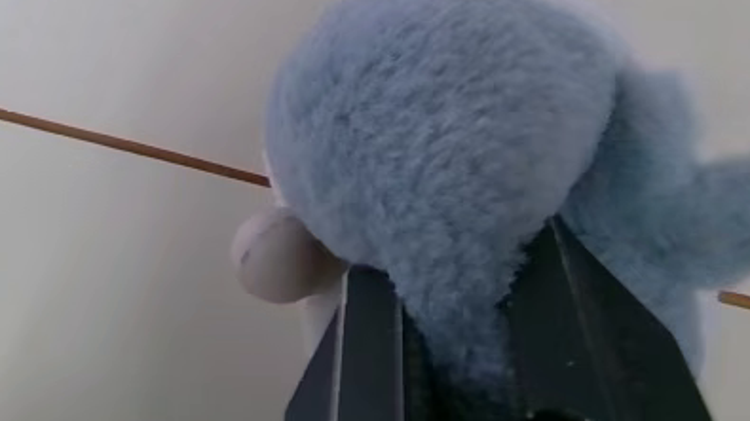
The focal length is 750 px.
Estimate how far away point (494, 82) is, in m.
0.078
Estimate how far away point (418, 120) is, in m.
0.078
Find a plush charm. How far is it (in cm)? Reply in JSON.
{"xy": [445, 116], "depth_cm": 7.7}
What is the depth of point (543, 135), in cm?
7.8
